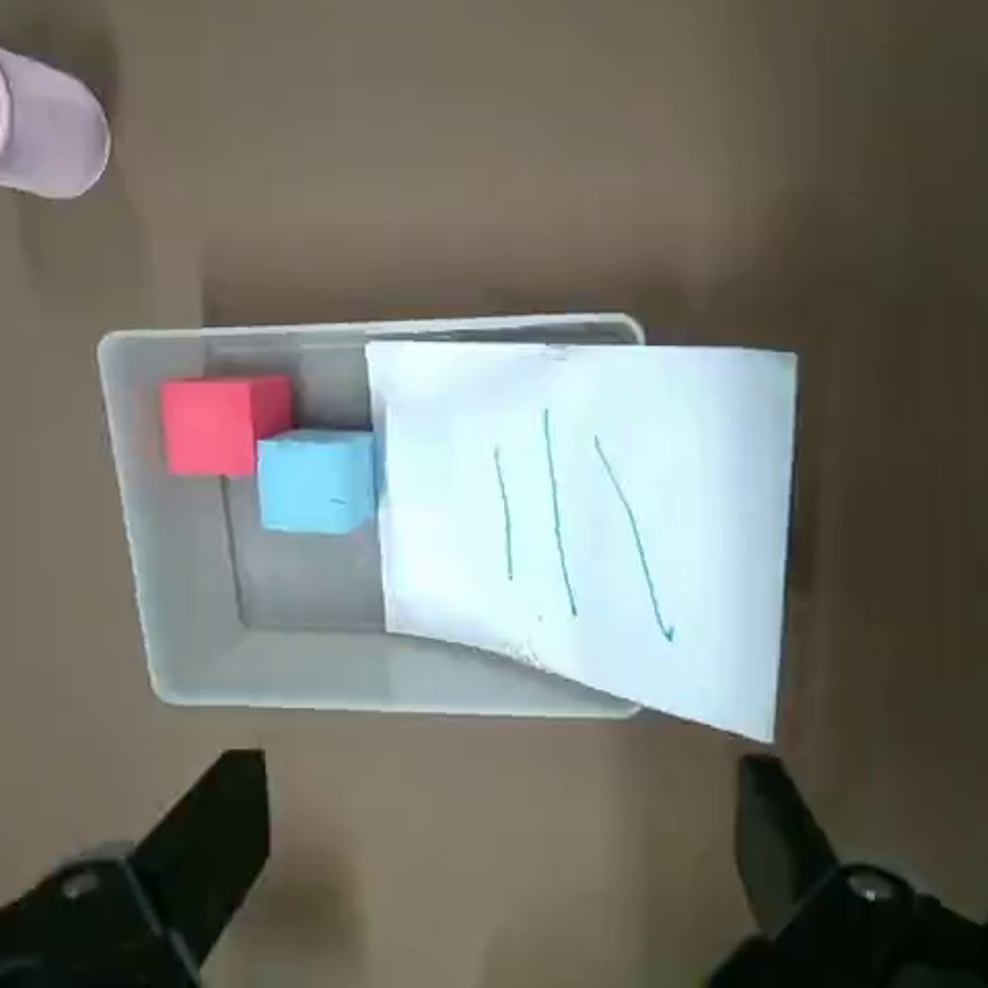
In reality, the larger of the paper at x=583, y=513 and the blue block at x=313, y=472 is the paper.
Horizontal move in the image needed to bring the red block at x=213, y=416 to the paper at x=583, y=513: right.
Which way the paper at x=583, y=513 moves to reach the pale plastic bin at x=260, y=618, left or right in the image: left.
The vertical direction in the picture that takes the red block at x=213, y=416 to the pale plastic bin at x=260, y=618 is down.
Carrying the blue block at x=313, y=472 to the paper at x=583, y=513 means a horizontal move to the right in the frame.
